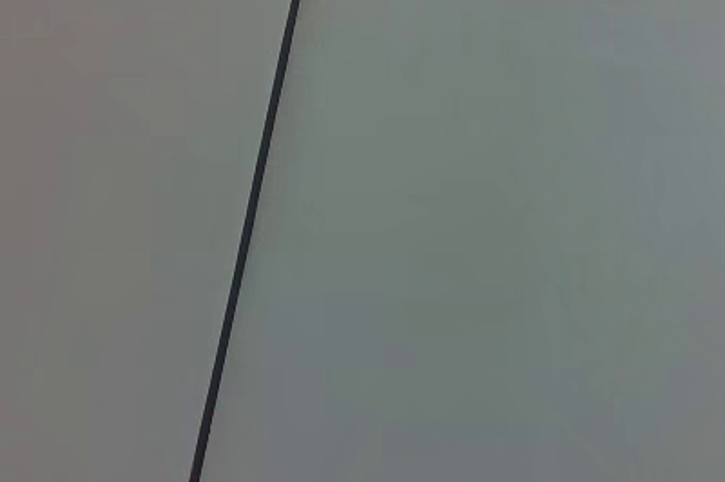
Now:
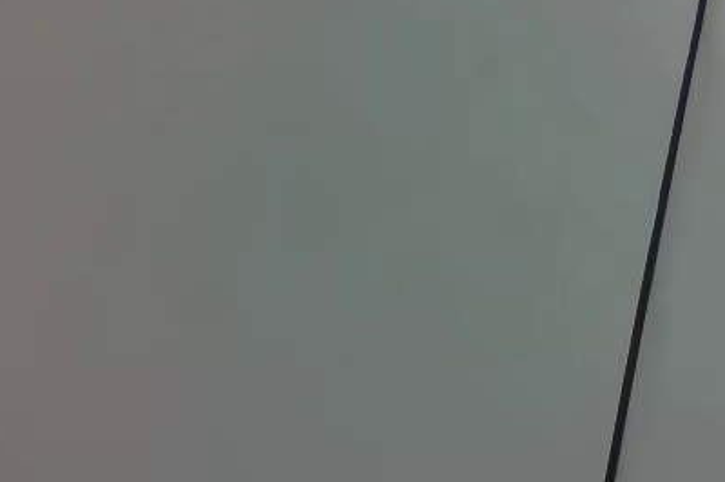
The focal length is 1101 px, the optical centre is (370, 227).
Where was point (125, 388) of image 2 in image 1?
out of view
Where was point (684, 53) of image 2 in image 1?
out of view
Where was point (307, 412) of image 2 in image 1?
out of view
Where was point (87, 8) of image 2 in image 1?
out of view
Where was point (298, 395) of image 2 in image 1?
out of view
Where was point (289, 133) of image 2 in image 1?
out of view
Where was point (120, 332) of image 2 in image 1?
out of view
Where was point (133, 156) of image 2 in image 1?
out of view
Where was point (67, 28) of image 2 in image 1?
out of view
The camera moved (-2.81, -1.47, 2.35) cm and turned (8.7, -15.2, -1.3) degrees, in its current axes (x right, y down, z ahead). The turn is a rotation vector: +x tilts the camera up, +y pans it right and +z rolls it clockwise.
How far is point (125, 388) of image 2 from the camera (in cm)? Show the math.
In image 1: out of view, so can't triangulate
Estimated depth ≈ 48.0 cm
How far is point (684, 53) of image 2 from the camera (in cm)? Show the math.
In image 1: out of view, so can't triangulate
Estimated depth ≈ 56.1 cm
